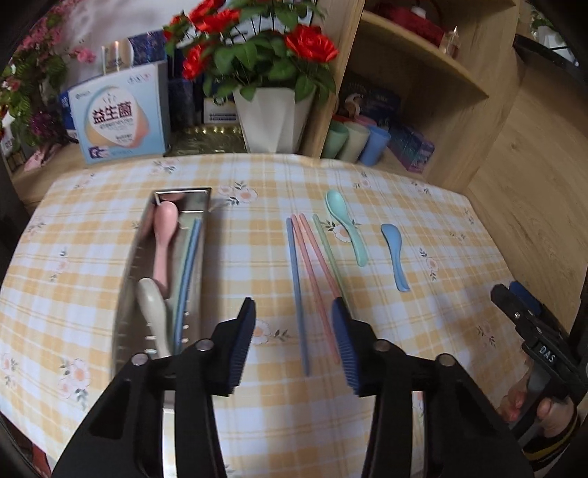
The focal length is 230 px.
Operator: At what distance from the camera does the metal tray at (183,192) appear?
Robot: about 303 millimeters
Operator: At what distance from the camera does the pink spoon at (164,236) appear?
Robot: about 276 millimeters
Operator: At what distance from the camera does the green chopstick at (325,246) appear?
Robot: about 332 millimeters
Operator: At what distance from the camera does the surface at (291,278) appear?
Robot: about 290 millimeters
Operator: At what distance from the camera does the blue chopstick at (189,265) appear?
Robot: about 267 millimeters
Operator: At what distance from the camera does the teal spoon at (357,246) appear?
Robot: about 325 millimeters
